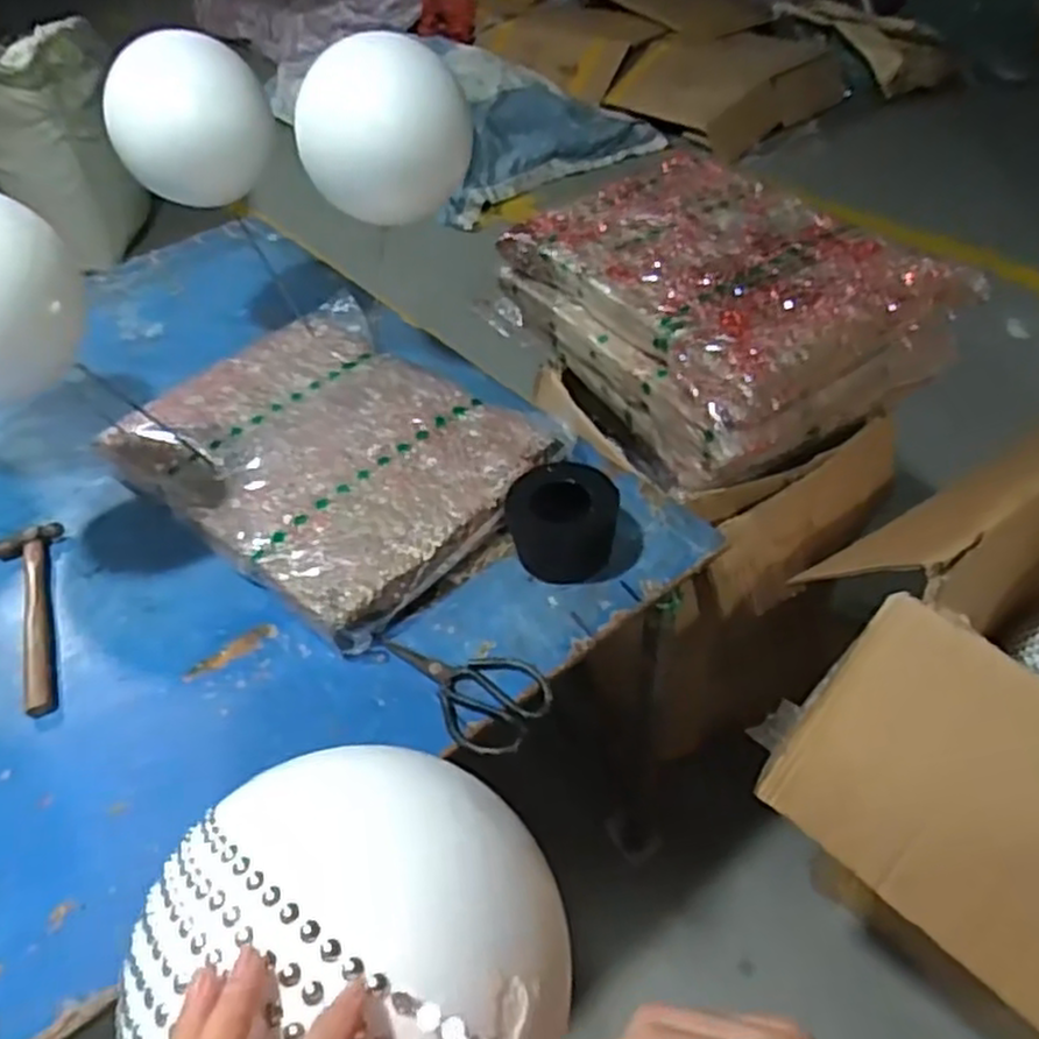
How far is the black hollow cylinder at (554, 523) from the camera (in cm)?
85.9
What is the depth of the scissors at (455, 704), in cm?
77.1
